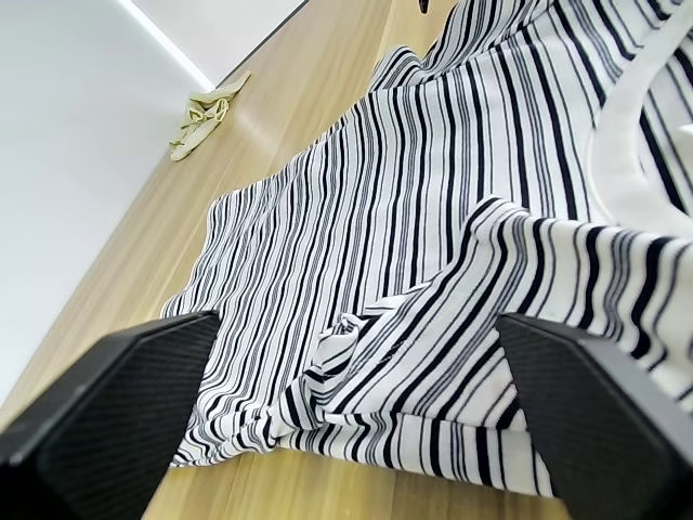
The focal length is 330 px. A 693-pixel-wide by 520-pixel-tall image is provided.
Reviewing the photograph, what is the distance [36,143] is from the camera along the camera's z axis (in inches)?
24.54

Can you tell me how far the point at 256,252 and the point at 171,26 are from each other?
85.8 centimetres

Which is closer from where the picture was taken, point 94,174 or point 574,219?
point 574,219

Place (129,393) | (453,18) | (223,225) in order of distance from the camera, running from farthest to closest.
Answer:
(223,225) → (453,18) → (129,393)

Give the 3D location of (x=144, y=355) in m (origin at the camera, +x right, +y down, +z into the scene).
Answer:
(-0.041, 0.014, 0.065)

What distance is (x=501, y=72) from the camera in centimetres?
20.3

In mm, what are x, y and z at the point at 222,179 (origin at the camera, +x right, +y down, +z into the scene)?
(-179, -144, 454)

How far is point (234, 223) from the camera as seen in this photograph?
1.156 feet

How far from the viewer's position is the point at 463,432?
12.1 centimetres

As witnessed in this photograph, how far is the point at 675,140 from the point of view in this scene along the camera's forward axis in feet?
0.42

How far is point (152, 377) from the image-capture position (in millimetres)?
67

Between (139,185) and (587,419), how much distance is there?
929 mm

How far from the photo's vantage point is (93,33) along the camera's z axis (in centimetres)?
69.6

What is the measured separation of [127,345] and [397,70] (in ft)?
0.88

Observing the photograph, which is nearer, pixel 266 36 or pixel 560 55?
pixel 560 55

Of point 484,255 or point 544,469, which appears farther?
point 484,255

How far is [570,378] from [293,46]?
0.69 meters

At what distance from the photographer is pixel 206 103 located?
2.375 feet

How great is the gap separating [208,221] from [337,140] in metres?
0.21

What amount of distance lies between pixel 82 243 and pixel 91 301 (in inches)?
8.70

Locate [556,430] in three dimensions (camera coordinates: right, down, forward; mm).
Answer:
(43, 31, 69)

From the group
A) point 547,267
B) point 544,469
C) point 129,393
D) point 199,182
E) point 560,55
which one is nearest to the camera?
point 129,393

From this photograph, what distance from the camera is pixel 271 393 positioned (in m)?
0.19
